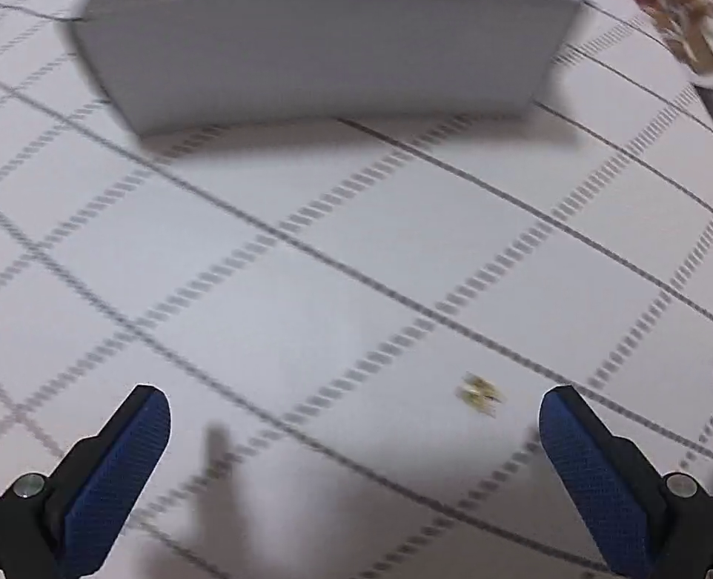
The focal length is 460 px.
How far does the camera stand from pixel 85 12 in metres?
0.114

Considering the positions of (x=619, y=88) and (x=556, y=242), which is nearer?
(x=556, y=242)

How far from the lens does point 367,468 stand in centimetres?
13.8

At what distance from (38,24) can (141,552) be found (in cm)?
30.5

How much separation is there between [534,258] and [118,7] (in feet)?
0.562

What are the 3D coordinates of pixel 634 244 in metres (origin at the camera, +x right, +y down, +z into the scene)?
(0.118, -0.017, 0.166)

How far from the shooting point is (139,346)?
0.485 ft

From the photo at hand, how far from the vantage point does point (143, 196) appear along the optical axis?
166 mm

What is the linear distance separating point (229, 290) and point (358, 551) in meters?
0.099

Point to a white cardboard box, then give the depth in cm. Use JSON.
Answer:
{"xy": [327, 50], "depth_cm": 14.1}

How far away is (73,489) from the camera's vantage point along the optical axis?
0.066 metres

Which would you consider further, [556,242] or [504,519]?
[556,242]

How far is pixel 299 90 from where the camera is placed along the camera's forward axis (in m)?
0.160

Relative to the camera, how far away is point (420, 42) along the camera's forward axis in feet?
0.459

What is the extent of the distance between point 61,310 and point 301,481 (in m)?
0.110

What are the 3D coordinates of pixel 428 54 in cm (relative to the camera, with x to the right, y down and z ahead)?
(2.6, -8.3, 14.5)

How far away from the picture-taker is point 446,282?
0.159m
